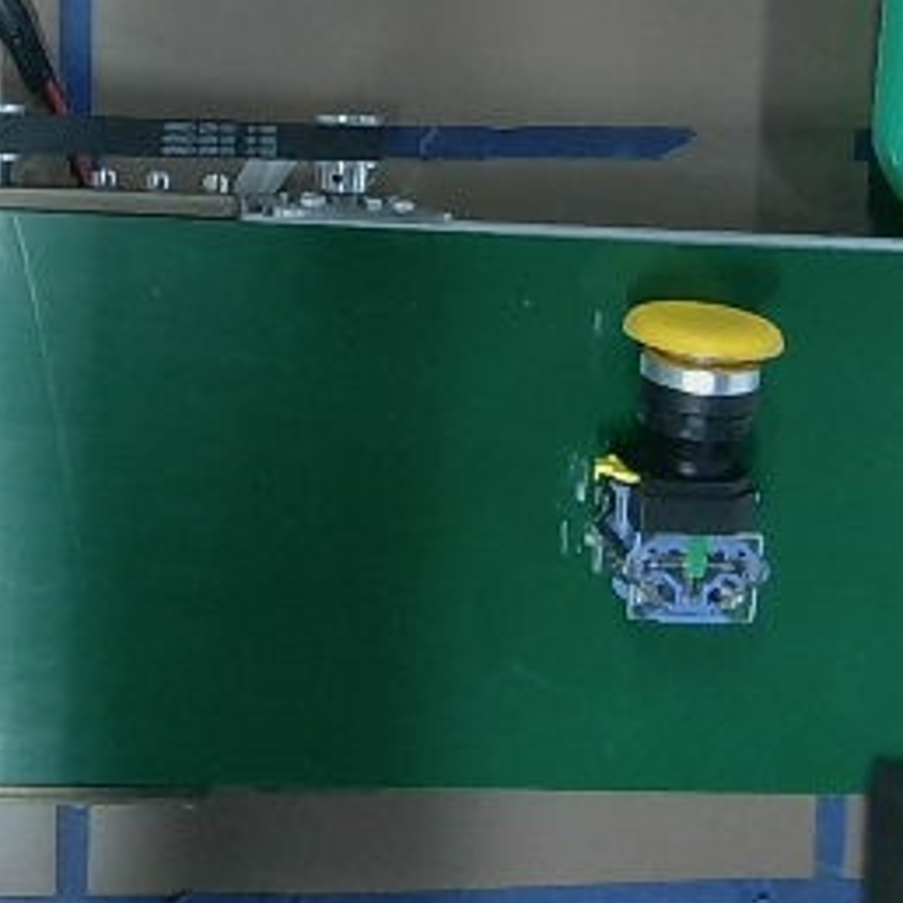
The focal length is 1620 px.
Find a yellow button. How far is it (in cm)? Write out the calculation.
Position in the image: (684, 330)
Edge pixels: (628, 334), (782, 334)
Span in the image = 782 − 628 = 154 px
Physical span ≈ 4.1 cm
Depth = focal length × physical span ÷ span in the image = 1620 × 4.1 ÷ 154 = 43.1 cm
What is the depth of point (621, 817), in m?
0.509
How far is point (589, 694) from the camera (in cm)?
42.8
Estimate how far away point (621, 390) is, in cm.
42.4
